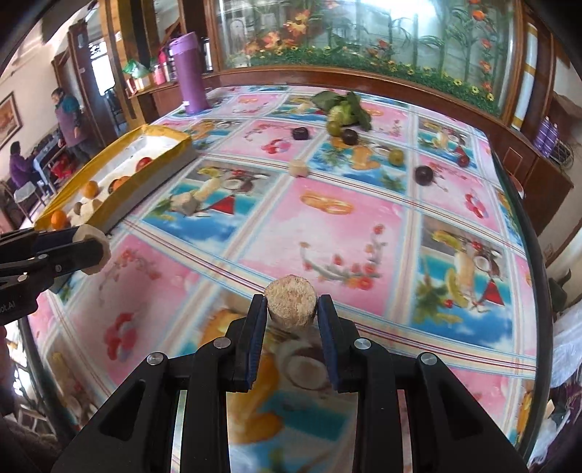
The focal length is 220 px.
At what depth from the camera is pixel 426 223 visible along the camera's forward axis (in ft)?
0.660

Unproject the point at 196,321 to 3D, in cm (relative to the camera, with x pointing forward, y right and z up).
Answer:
(15.2, -7.0, -5.9)

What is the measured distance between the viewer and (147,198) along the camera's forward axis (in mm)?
250

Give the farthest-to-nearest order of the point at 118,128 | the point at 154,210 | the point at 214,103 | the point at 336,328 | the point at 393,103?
the point at 118,128, the point at 214,103, the point at 393,103, the point at 154,210, the point at 336,328

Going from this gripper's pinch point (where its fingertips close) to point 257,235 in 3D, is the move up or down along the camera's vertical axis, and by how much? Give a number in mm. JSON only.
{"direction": "up", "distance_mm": 43}

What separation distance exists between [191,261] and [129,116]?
253.8 cm

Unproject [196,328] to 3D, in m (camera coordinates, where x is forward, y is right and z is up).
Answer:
(0.148, -0.069, -0.064)

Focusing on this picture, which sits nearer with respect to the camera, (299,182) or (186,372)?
(186,372)

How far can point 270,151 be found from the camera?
292 mm

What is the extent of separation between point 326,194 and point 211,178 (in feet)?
0.468

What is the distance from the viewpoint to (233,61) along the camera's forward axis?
1.089 metres

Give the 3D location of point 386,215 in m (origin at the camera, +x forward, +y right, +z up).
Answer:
(0.209, 0.098, 0.027)

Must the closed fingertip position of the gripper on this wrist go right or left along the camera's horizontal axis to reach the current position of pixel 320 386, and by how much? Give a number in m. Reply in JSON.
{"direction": "right", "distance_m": 0.019}

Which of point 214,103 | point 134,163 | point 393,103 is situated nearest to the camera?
point 134,163

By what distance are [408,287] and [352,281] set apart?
0.048 metres

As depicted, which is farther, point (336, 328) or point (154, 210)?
point (154, 210)

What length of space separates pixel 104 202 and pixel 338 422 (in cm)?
30.6

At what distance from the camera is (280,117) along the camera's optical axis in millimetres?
378

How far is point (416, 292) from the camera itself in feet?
0.515

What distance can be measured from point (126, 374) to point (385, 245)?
24.7 centimetres

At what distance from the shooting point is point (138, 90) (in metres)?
1.287

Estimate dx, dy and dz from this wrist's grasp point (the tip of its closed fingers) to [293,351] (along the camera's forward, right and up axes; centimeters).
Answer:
(0.8, 0.1, -3.6)

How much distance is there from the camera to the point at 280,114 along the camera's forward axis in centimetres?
39.3

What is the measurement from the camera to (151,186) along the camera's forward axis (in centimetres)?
24.8

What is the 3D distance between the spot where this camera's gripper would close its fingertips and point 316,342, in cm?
3.7

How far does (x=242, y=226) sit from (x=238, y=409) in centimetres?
15.6

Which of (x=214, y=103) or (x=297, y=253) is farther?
(x=214, y=103)
